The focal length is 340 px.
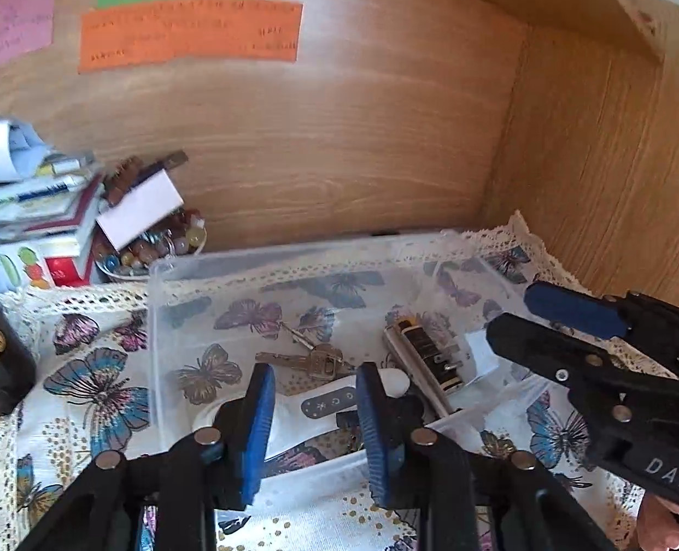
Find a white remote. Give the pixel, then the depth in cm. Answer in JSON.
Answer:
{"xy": [333, 406], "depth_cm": 19.7}

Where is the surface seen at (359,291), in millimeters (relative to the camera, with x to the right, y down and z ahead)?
(19, 16, 323)

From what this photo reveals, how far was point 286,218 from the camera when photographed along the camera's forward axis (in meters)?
0.381

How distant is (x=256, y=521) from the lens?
146 mm

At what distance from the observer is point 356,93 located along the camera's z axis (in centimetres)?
32.3

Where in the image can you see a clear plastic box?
(186, 285)

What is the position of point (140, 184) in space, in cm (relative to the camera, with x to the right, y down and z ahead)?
(-15.6, -7.4, 22.5)

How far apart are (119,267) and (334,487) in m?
0.230

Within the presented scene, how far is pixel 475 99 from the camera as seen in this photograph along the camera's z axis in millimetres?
376

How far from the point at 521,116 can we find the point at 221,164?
39.8cm

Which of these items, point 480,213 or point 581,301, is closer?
point 581,301

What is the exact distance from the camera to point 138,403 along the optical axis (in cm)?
18.4

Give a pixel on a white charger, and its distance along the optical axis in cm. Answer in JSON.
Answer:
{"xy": [478, 356], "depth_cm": 23.3}

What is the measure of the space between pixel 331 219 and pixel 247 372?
23.5 cm

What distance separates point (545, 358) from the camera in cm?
10.4

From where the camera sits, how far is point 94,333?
8.25 inches

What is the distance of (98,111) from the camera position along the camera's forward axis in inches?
8.66

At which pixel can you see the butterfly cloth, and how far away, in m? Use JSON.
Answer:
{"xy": [98, 373], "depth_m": 0.188}

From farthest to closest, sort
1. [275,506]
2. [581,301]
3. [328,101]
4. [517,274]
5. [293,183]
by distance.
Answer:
[517,274] → [293,183] → [328,101] → [275,506] → [581,301]

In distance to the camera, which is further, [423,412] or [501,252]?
[501,252]

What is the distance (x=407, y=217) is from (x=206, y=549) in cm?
45.1
